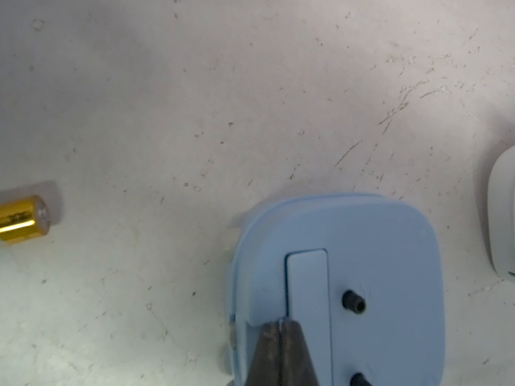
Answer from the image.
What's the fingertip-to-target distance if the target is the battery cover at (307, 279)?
20 millimetres.
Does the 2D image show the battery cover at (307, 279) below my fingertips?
No.
